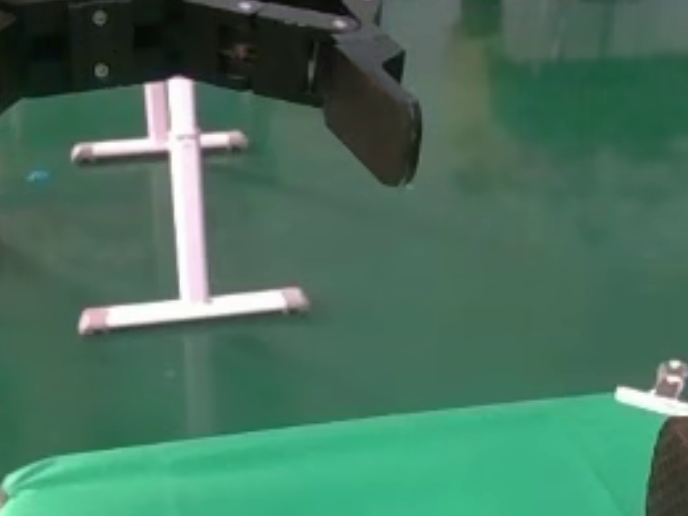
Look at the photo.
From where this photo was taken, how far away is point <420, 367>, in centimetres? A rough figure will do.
approximately 184 centimetres
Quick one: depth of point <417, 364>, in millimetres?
approximately 1850 millimetres
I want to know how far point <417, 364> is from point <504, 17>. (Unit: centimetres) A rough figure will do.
approximately 183 centimetres
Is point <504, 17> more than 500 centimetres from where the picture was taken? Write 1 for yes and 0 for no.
0
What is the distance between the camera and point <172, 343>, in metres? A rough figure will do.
approximately 1.89 metres
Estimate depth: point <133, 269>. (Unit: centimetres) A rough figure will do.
approximately 211 centimetres
